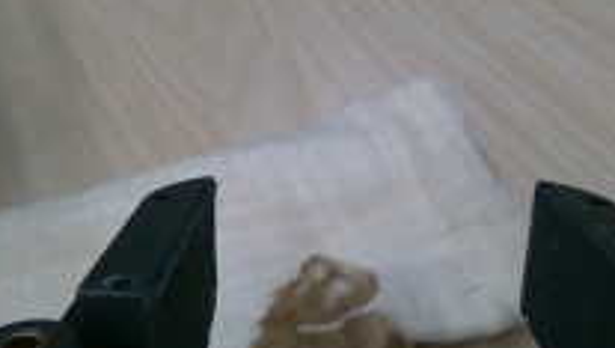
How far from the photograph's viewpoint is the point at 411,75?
20.1cm

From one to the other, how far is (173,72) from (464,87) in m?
0.092

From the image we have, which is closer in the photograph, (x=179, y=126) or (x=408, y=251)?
(x=408, y=251)

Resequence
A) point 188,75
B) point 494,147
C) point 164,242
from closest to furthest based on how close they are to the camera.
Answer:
point 164,242 → point 494,147 → point 188,75

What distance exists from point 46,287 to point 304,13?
0.120 metres

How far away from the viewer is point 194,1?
0.227 meters

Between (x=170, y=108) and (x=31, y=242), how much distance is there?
0.184ft

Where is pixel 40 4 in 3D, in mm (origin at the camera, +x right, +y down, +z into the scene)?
(-96, -61, 232)

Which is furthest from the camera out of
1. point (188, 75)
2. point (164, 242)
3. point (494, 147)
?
point (188, 75)

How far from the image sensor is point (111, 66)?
211 mm

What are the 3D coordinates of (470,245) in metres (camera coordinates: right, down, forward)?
(0.042, 0.018, 0.166)

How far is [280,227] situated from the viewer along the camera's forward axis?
6.78 inches

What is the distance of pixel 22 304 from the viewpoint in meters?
0.163

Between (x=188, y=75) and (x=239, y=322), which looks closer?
(x=239, y=322)

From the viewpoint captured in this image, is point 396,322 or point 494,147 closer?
point 396,322

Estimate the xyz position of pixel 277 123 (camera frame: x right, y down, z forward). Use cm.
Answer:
(-0.9, -1.5, 19.3)

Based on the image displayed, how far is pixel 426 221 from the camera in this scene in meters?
0.171

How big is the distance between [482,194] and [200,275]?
0.108m

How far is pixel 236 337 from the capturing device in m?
0.155

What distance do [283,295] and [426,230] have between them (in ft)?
0.147

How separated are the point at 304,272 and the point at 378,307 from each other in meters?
0.022

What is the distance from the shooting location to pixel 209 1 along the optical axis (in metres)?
0.227

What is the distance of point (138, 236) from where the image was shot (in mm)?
79
